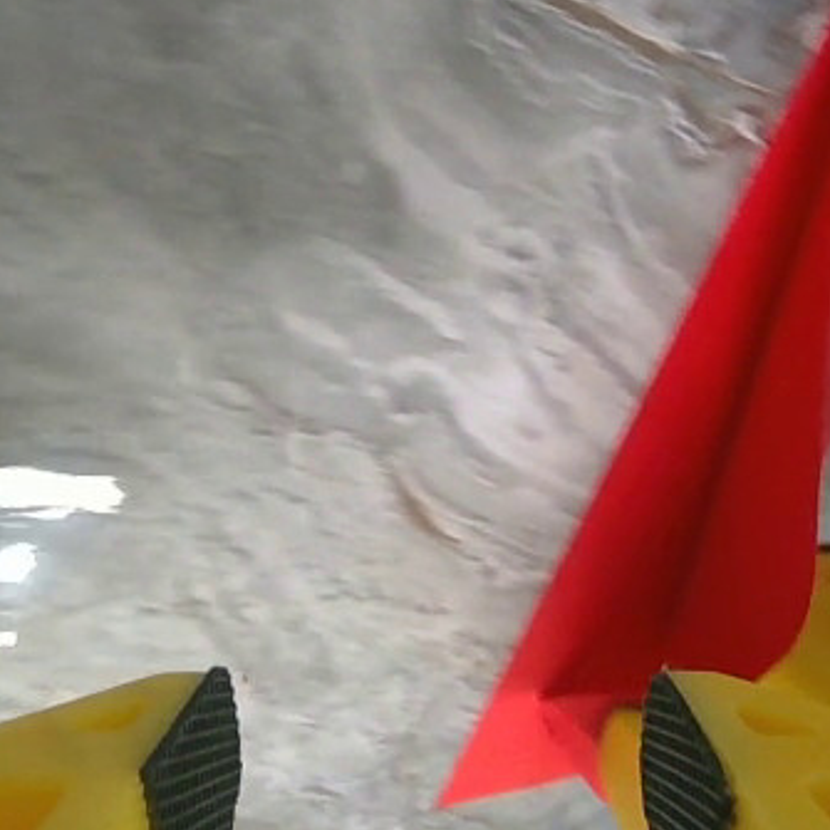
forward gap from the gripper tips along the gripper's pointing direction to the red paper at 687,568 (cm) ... 10.5
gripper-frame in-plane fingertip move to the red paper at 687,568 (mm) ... right by 55 / down by 62
